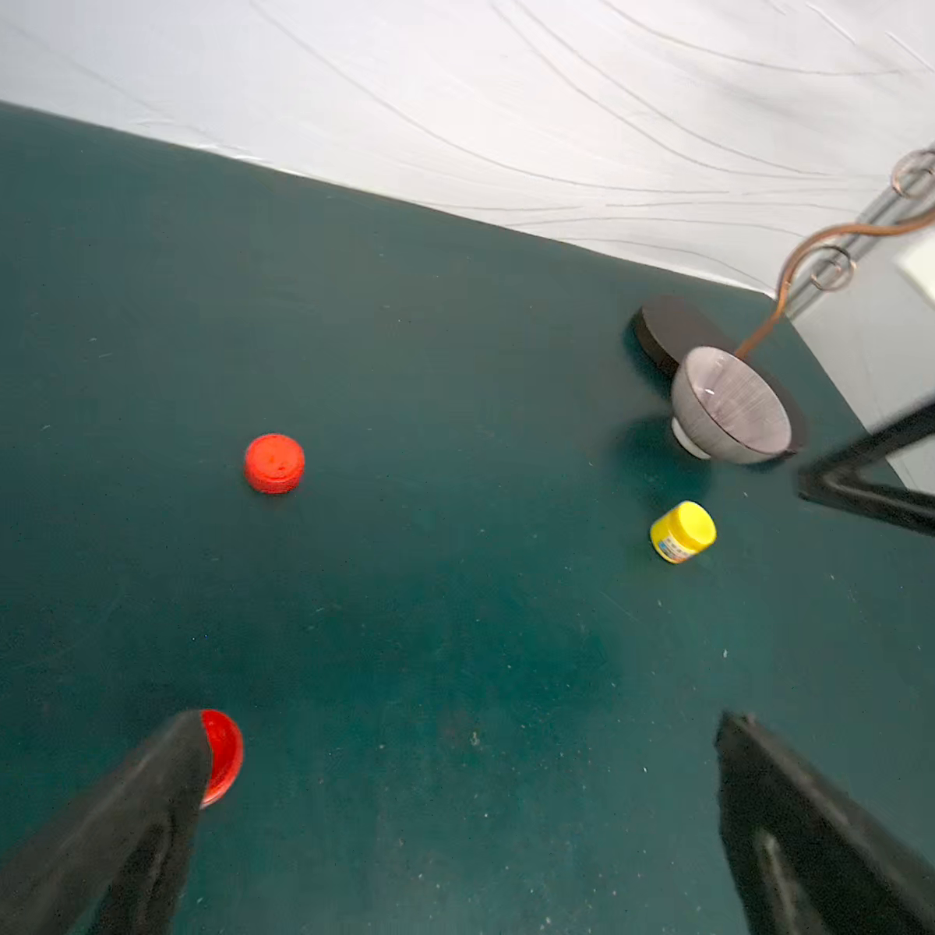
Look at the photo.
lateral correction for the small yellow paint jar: Right
